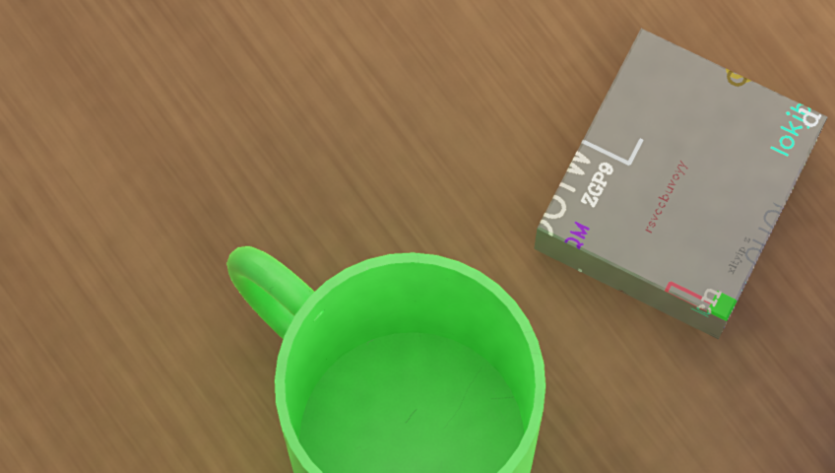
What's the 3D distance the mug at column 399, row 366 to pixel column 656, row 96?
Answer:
It's about 13 cm.
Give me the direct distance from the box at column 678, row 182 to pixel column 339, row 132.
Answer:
Just about 12 cm.
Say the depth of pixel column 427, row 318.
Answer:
Looks like 86 cm.
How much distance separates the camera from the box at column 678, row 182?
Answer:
Maybe 87 cm.
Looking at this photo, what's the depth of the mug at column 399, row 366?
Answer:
It's 88 cm away.
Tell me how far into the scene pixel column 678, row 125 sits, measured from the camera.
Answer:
Maybe 88 cm.
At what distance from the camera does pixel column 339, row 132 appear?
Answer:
The camera is 91 cm from pixel column 339, row 132.
